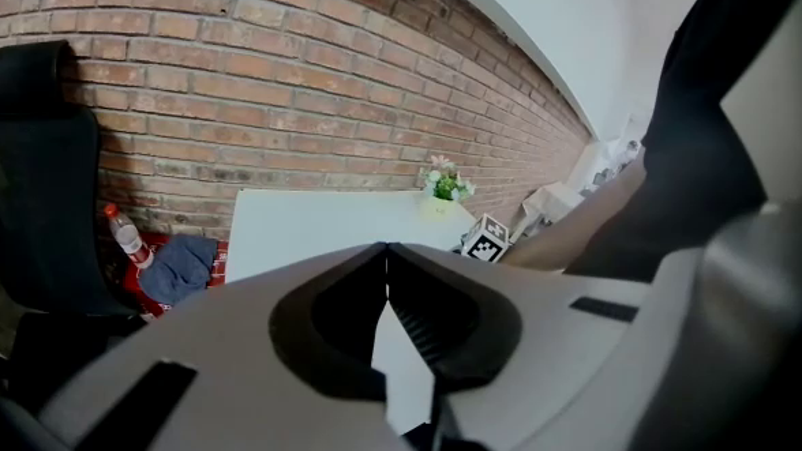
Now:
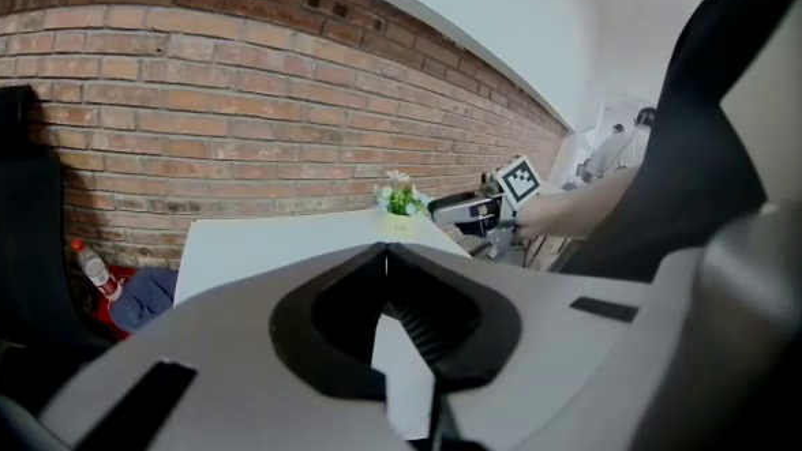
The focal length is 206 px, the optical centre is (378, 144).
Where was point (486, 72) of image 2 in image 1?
[530, 70]
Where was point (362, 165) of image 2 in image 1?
[409, 148]
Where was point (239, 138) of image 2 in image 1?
[300, 110]
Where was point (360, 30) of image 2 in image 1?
[427, 15]
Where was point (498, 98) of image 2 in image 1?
[537, 97]
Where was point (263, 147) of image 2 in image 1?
[323, 121]
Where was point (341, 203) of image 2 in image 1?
[384, 183]
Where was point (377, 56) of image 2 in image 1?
[438, 43]
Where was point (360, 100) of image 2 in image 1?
[418, 84]
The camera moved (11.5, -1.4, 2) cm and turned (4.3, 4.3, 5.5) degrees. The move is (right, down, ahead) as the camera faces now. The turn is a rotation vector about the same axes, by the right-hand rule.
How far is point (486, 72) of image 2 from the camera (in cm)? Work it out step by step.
In image 1: (530, 70)
Lens distortion: too large to triangulate
Estimated depth ≈ 89.4 cm
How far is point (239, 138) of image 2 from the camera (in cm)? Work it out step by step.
In image 1: (300, 110)
Lens distortion: too large to triangulate
Estimated depth ≈ 47.4 cm
